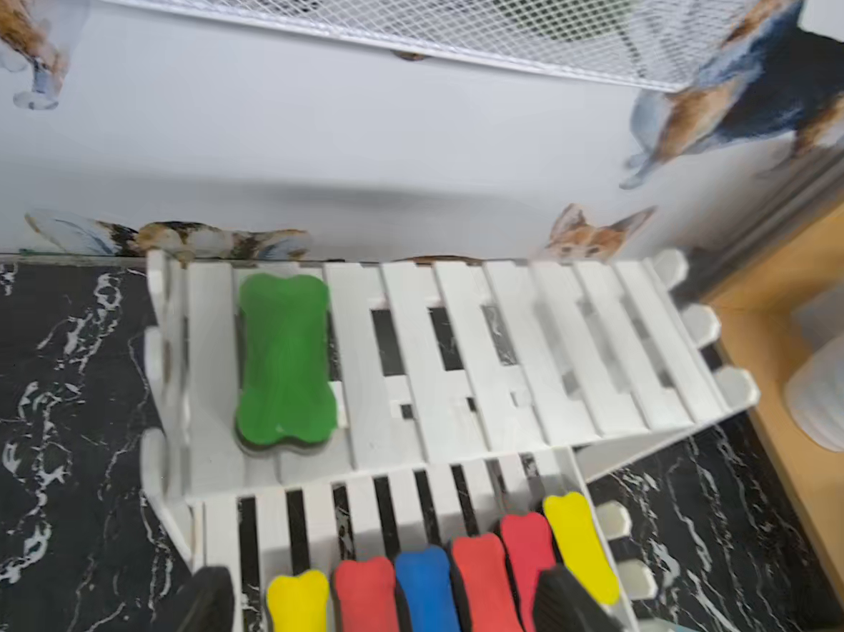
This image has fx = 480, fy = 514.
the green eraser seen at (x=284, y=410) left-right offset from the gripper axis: Left by 3.8 cm.
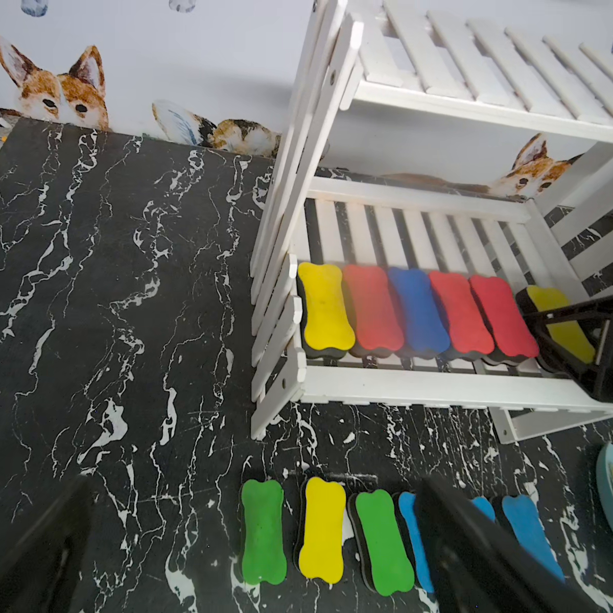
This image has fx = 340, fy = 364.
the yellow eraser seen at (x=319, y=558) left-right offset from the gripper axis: Right by 5.4 cm.
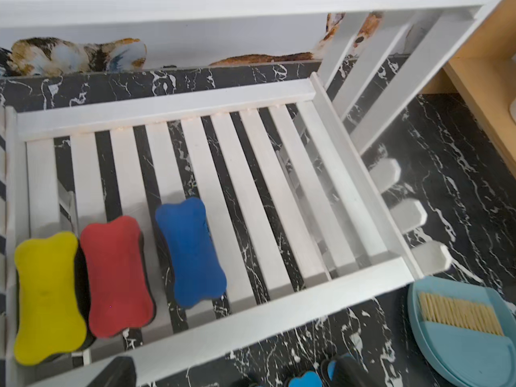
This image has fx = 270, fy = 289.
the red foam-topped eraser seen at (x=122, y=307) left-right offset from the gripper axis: Left by 6.9 cm.
